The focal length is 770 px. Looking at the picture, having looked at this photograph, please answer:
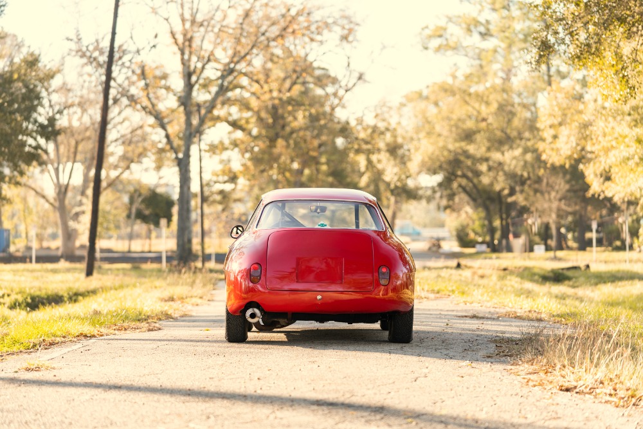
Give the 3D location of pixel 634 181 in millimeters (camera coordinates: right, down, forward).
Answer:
(10185, -1068, 25000)

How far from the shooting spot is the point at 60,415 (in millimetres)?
4906

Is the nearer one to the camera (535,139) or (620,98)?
(620,98)

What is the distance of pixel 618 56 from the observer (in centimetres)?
1452

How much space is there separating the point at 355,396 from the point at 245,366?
4.90ft

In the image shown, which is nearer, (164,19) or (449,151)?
(164,19)

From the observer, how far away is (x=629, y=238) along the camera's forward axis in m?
55.7

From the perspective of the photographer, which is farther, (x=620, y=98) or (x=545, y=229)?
(x=545, y=229)

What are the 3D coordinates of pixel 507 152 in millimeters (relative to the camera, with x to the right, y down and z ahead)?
(12004, -3994, 49688)

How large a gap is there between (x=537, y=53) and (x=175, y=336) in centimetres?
958

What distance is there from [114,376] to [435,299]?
389 inches

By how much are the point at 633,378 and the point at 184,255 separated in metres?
25.7

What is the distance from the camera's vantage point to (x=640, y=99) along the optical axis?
21.4 meters

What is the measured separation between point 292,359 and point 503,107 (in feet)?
156

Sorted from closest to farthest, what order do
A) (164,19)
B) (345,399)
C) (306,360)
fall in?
(345,399)
(306,360)
(164,19)

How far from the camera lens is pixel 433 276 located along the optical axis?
2122 cm

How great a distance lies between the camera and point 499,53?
172 feet

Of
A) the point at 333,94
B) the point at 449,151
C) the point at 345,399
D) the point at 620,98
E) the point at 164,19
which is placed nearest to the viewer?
the point at 345,399

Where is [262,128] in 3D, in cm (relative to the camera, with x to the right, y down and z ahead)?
(-300, -437, 3922)

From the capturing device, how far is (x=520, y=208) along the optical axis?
63.3 m

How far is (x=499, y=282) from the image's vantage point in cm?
1994

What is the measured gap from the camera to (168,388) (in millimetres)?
5691

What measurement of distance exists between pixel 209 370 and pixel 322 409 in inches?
66.6
